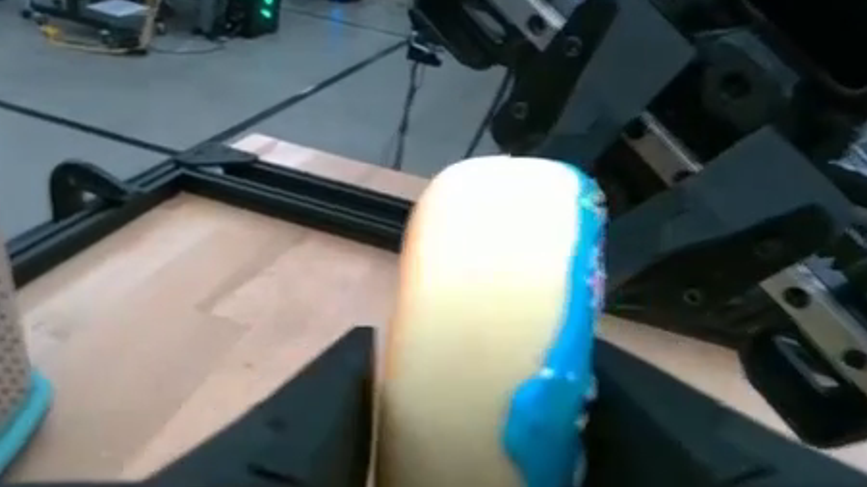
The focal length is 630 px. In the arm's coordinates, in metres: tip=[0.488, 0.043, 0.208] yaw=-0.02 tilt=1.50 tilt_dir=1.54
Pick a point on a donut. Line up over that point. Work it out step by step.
Donut: pixel (488, 349)
Where the gripper would land: (463, 348)
Offset right in the image ≈ -0.002 m
Offset up in the image ≈ -0.025 m
Image right, in the arm's axes = (cos(yaw), sin(yaw)) = (cos(-0.02), sin(-0.02)) = (1.000, -0.020)
Image up, in the arm's axes = (-sin(yaw), cos(yaw)) = (0.020, 1.000)
Move = offset right * image right + offset up * image up = -0.002 * (1.000, -0.020) + (-0.025) * (0.020, 1.000) = (-0.003, -0.025) m
Goal = tip + move = (0.488, 0.043) + (-0.003, -0.025) = (0.485, 0.018) m
Length of the move = sqrt((-0.003)^2 + (-0.025)^2) = 0.025 m
Already lined up (within 0.02 m)? 0.025 >= 0.02, so no
